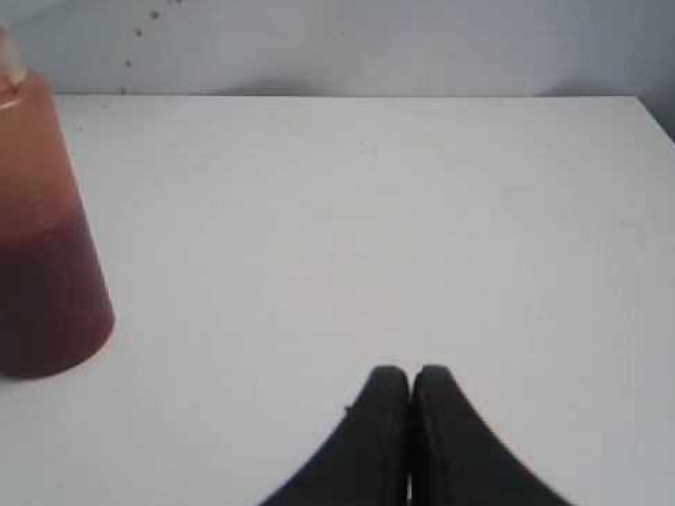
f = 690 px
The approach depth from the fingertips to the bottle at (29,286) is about 21.9 cm.
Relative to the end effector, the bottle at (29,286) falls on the left.
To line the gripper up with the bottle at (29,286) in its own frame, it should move 18.3 cm to the left and 5.9 cm down.
